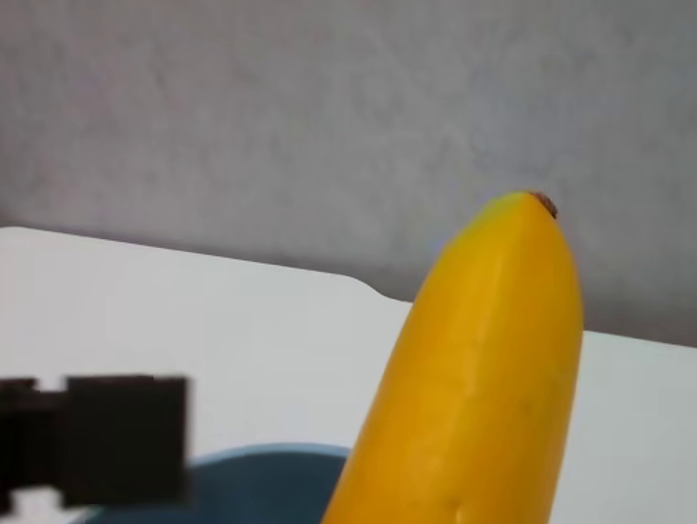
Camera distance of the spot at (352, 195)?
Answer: 64 centimetres.
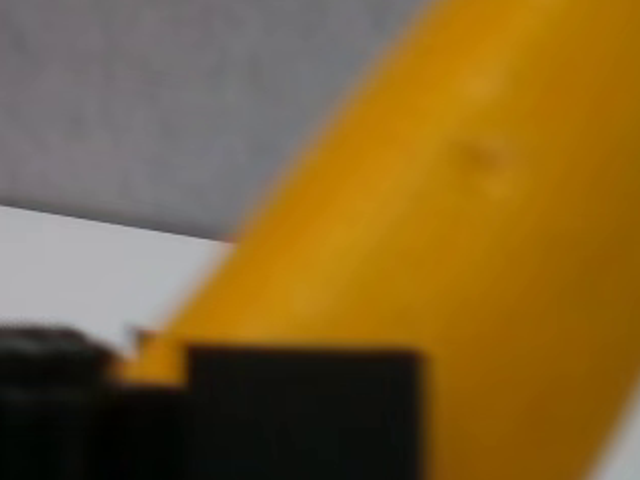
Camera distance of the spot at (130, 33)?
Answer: 67 centimetres.
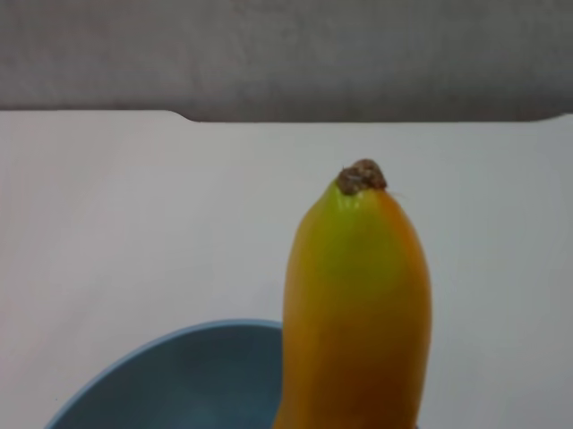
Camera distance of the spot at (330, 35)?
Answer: 48 centimetres.
